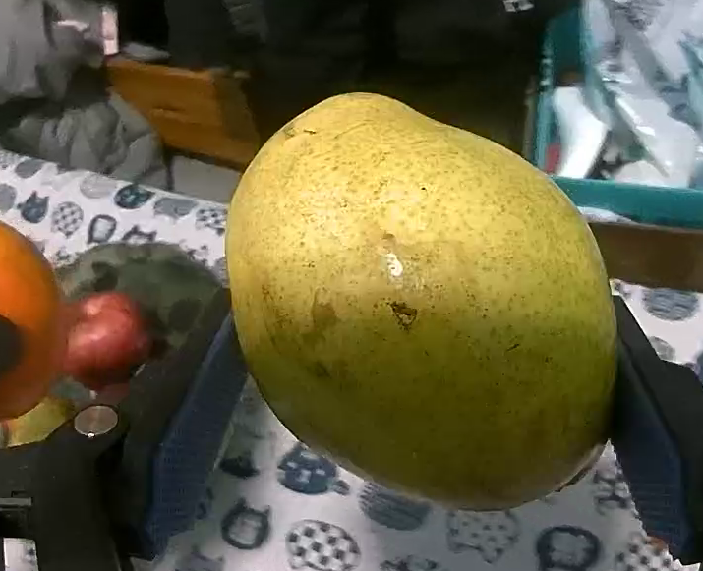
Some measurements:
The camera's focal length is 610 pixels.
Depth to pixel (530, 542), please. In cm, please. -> Depth: 32.4 centimeters.
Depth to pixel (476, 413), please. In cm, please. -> Depth: 8.2 centimeters.
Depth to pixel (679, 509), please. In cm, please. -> Depth: 6.9 centimeters.
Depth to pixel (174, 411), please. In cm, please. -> Depth: 8.7 centimeters.
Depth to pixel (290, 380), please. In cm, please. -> Depth: 9.4 centimeters.
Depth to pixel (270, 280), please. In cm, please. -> Depth: 9.3 centimeters.
